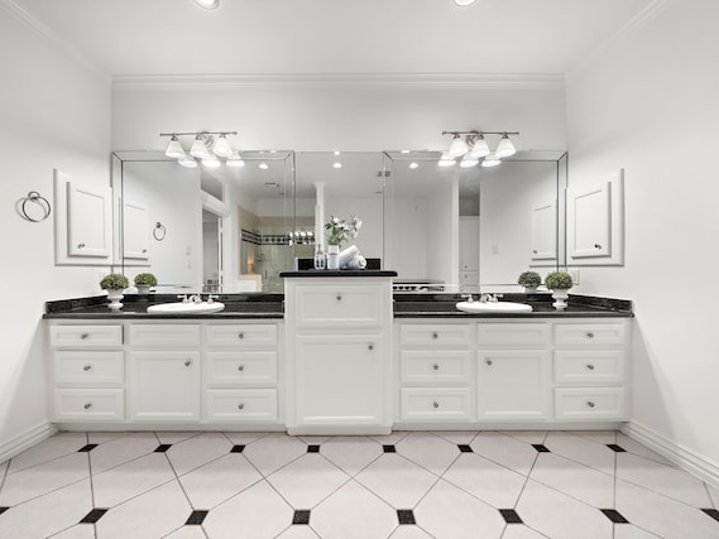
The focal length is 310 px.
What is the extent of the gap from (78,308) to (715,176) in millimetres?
3996

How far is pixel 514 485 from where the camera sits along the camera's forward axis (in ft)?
5.33

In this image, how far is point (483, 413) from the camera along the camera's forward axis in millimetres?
2090

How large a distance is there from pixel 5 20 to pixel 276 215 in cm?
192

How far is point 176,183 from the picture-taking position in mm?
2619

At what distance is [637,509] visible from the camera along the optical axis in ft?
4.89

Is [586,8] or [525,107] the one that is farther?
[525,107]

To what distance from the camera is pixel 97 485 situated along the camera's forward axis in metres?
1.54

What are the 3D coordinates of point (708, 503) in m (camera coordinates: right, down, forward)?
(1.63, 1.10, 1.55)

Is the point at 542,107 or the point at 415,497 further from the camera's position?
the point at 542,107

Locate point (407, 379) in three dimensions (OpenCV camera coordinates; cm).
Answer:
(31, 72, 206)

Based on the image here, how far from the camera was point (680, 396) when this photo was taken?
187 centimetres

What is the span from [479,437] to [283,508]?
130 cm

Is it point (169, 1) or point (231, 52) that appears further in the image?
point (231, 52)

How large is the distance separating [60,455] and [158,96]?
2670 mm

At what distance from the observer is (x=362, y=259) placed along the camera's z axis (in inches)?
86.9

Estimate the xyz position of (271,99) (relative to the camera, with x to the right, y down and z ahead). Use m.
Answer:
(-0.75, -1.42, 2.58)

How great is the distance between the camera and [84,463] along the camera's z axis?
1.71 m

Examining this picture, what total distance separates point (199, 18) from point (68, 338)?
7.31 ft

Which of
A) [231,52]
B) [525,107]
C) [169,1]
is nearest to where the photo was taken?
[169,1]

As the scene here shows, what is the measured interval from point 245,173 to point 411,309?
5.81ft

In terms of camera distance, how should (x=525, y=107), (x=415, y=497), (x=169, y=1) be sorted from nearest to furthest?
(x=415, y=497)
(x=169, y=1)
(x=525, y=107)

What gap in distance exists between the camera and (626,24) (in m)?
2.13
